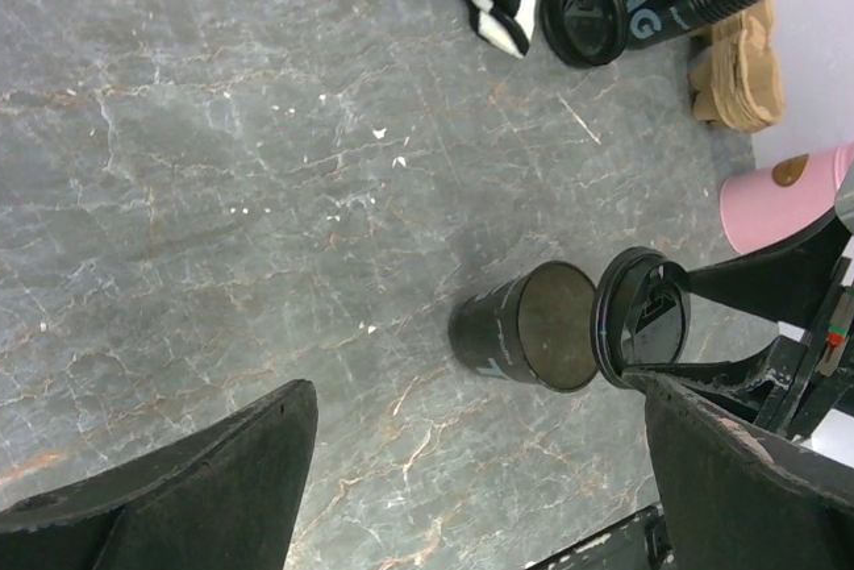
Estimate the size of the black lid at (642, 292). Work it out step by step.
Real size ≈ 7.2 cm
Edges: (636, 365), (647, 248)
Apparent size = √((647 - 636)² + (365 - 248)²) = 118 px
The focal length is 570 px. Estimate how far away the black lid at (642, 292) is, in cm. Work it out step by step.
Depth = focal length · real size / apparent size = 570 · 7.2 / 118 = 34.8 cm
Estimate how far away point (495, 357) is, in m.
0.386
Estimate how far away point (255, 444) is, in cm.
10.9
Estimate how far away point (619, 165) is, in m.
0.595
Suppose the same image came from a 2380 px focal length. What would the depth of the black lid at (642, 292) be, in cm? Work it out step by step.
Depth = focal length · real size / apparent size = 2380 · 7.2 / 118 = 145.2 cm
